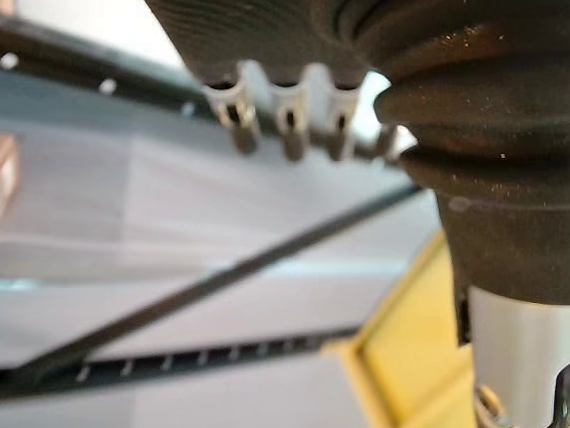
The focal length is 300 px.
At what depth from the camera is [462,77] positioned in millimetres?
54

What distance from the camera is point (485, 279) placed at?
81mm

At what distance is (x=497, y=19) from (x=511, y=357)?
0.315 feet

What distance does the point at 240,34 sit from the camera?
3.51 inches

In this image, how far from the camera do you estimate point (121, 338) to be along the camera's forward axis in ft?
1.280

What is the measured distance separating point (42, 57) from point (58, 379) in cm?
41.4

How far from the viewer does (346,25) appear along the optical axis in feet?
0.231

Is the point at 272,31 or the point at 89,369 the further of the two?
the point at 89,369

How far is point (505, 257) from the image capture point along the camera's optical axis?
7.4 centimetres

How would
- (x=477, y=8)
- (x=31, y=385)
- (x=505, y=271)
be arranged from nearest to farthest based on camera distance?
(x=477, y=8) → (x=505, y=271) → (x=31, y=385)

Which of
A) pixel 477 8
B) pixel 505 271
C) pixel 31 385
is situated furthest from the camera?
pixel 31 385

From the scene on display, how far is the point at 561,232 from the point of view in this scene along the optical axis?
0.063 m

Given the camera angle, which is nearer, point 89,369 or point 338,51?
point 338,51

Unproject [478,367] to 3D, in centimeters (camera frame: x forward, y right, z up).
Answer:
(10.2, 7.0, -5.5)

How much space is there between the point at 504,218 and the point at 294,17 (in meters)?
0.074

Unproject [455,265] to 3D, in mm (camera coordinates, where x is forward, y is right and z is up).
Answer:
(89, 53, -16)

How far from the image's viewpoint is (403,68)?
0.065 m

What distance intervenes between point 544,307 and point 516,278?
0.036 ft

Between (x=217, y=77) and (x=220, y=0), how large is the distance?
38 millimetres

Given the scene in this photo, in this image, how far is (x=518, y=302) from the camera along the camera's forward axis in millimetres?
78

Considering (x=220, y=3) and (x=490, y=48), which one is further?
(x=220, y=3)

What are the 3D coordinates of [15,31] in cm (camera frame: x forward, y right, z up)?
(21.1, -18.2, 12.4)
